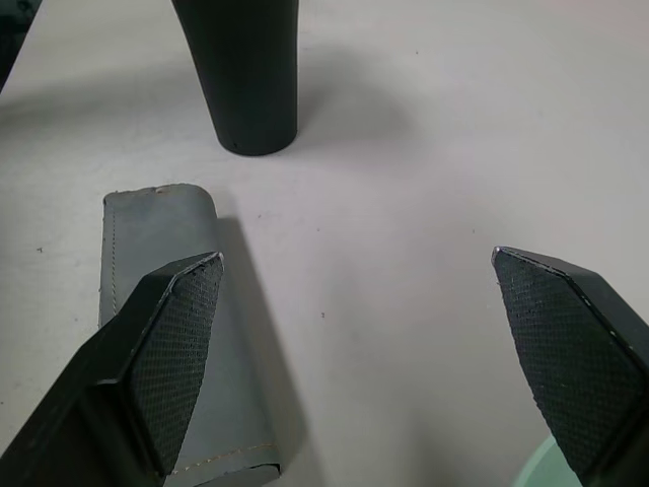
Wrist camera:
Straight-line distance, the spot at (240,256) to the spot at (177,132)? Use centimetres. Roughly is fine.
15
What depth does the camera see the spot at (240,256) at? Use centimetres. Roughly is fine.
23
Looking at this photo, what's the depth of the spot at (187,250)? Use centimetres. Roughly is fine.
19
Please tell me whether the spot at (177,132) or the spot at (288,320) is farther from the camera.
spot at (177,132)
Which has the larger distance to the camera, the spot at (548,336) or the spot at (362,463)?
spot at (362,463)
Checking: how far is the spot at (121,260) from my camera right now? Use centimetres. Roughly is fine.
19
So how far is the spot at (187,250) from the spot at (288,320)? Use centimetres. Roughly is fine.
6
